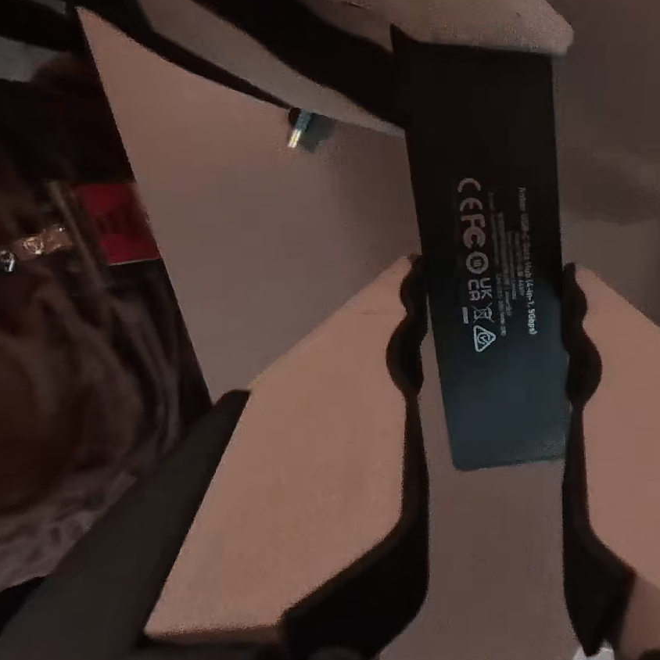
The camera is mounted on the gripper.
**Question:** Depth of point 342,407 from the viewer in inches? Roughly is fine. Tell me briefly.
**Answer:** About 4 inches from the camera.

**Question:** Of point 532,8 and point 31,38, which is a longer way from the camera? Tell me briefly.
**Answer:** My answer is point 31,38.

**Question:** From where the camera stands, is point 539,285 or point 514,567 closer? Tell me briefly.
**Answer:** Point 539,285.

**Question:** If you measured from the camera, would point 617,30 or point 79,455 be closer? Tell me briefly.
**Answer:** Point 617,30 is closer.

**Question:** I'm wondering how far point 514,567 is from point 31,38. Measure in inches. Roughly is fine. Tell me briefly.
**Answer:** Looks like 21 inches.

